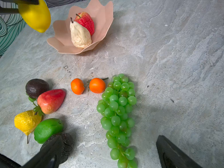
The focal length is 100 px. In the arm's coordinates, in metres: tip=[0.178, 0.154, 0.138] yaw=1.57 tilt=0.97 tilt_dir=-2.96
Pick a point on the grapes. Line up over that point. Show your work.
Grapes: at (116, 108)
Spot straight below the gripper: (122, 140)
Offset right in the picture ≈ -0.005 m
Offset up in the picture ≈ 0.053 m
Picture right, in the arm's axes = (cos(yaw), sin(yaw)) = (cos(1.57), sin(1.57)) = (0.001, 1.000)
Picture up, in the arm's axes = (-sin(yaw), cos(yaw)) = (-1.000, 0.001)
Move = offset right × picture right + offset up × picture up = -0.005 × (0.001, 1.000) + 0.053 × (-1.000, 0.001) = (-0.053, -0.005) m
Target = tip + move = (0.178, 0.154) + (-0.053, -0.005) = (0.125, 0.149) m
Length of the move = √((-0.053)² + (-0.005)²) = 0.053 m
Lined up already (within 0.02 m)? 0.053 ≥ 0.02, so no
